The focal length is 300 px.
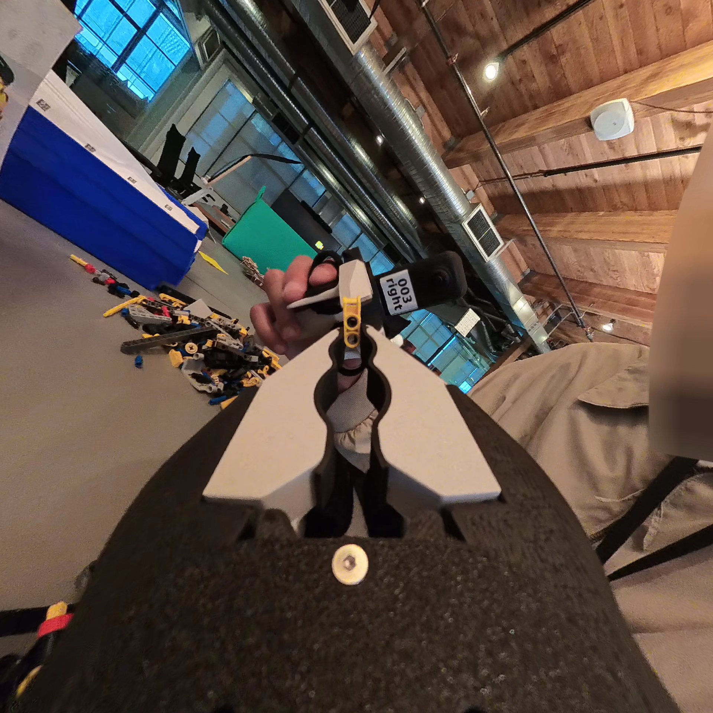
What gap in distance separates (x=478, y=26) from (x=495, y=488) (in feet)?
13.126

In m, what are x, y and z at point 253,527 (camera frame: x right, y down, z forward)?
(-0.021, 0.034, 0.060)

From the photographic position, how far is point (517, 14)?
234.8 centimetres

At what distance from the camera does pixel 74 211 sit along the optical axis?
13.72 inches

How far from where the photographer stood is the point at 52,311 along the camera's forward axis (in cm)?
24.8

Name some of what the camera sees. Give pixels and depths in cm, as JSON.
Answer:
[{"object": "tabletop", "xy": [76, 404], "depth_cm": 19.7}]

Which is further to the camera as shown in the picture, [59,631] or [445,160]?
[445,160]

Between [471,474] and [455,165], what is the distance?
14.912 feet

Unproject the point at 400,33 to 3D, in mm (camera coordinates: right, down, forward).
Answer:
(457, -3385, 3136)

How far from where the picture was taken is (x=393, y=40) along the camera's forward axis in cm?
322.3

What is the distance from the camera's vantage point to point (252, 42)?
4.330m

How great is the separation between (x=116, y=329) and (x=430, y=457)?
33.8 cm

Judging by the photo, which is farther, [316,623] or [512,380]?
[512,380]

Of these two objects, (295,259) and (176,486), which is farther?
(295,259)

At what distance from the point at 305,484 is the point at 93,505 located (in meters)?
0.164

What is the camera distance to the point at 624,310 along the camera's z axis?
3.666 meters

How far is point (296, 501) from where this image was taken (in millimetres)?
68

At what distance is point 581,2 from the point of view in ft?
6.521
